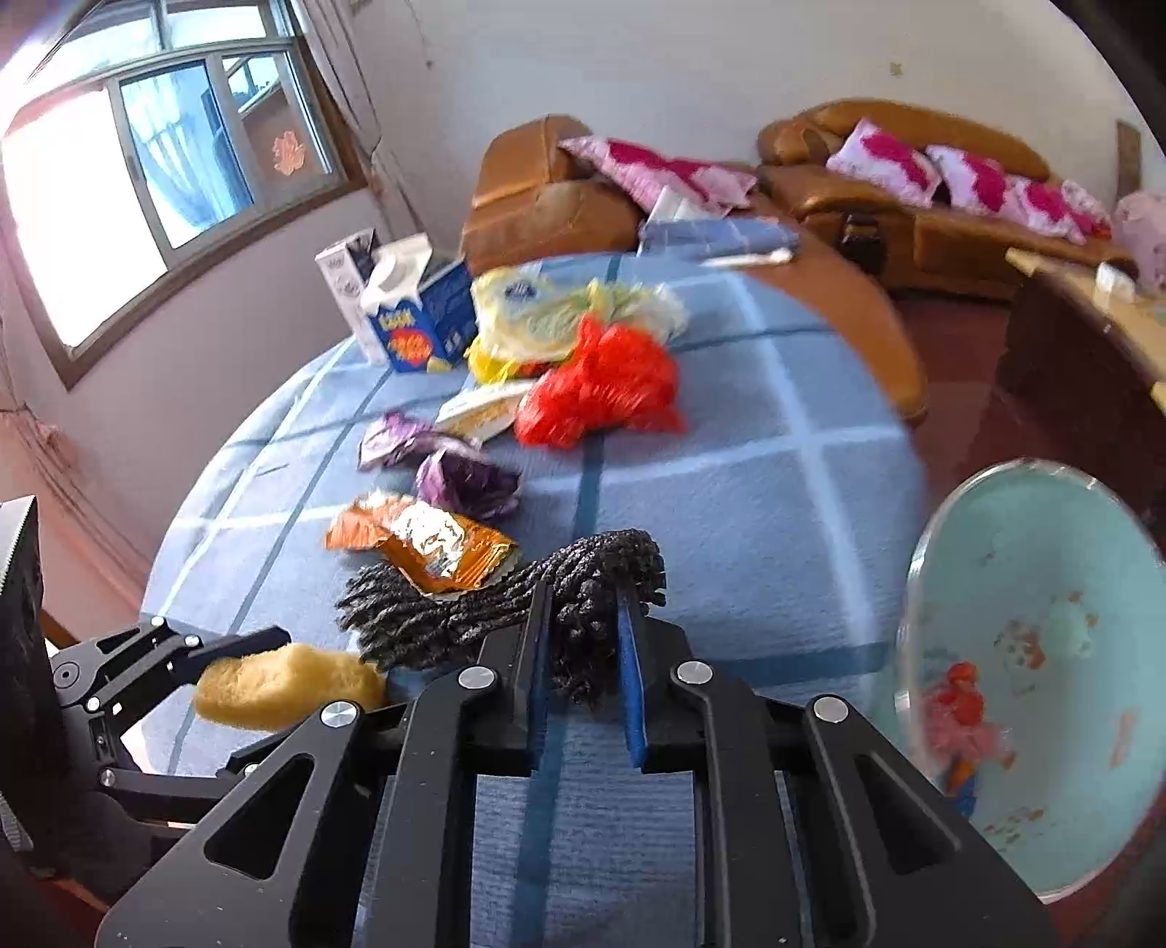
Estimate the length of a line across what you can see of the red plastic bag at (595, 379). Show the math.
Real size ≈ 7.7 cm
Edge pixels: (530, 389), (677, 368)
Apparent size = sqrt((677 - 530)^2 + (389 - 368)^2) = 148 px
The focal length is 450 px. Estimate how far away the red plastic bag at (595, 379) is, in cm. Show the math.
Depth = focal length * real size / apparent size = 450 * 7.7 / 148 = 23.4 cm
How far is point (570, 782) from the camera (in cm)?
11.5
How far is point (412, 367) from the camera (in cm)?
36.8
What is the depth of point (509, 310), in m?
0.254
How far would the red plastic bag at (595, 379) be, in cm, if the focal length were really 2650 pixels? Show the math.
Depth = focal length * real size / apparent size = 2650 * 7.7 / 148 = 137.9 cm
